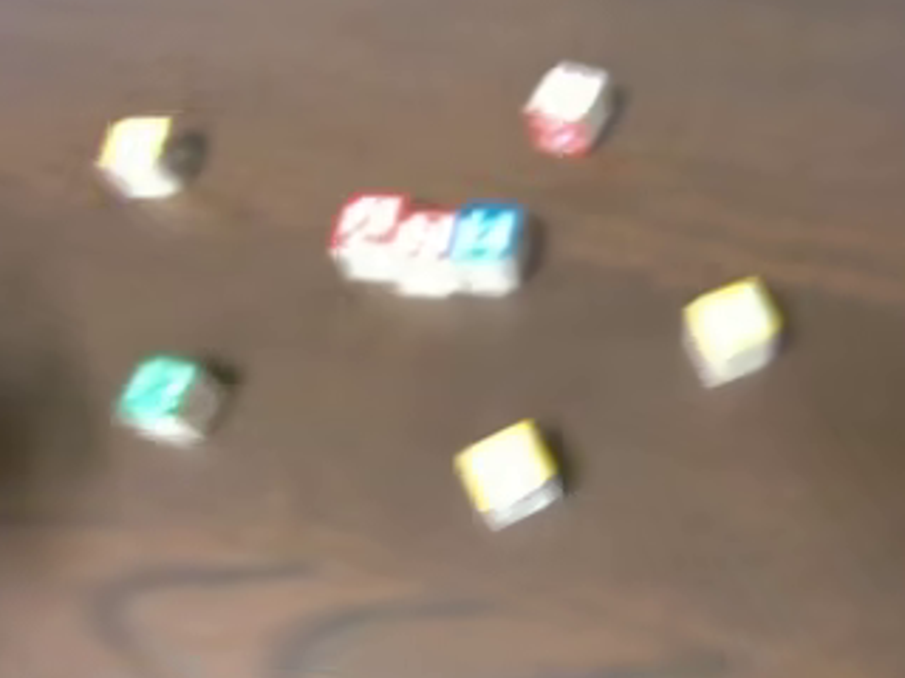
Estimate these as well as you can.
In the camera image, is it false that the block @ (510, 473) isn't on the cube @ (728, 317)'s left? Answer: yes
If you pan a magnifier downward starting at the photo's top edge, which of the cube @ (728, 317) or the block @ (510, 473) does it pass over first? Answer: the cube
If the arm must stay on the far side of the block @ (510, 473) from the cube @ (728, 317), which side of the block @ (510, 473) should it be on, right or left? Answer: left
